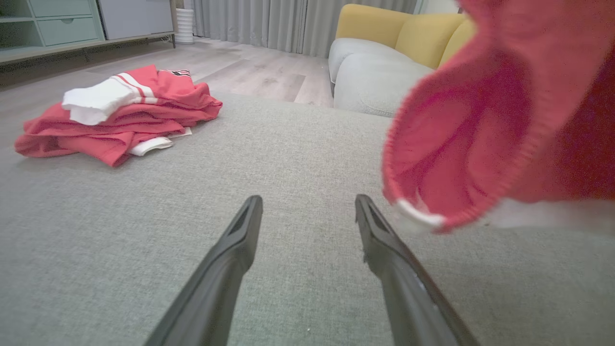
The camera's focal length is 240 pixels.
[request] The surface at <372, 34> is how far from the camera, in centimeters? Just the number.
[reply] 247.7
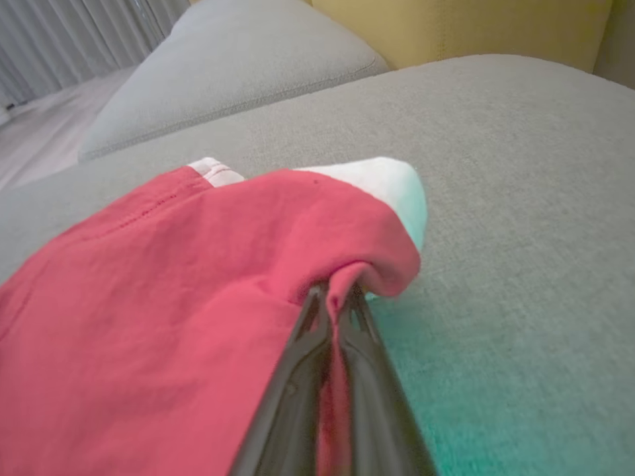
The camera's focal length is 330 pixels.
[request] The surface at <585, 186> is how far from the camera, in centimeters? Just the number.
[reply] 16.2
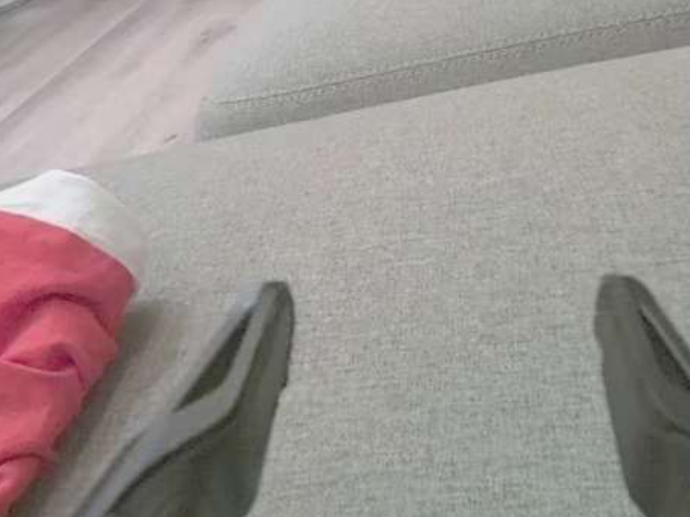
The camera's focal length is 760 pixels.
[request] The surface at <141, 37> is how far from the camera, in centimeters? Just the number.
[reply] 226.8
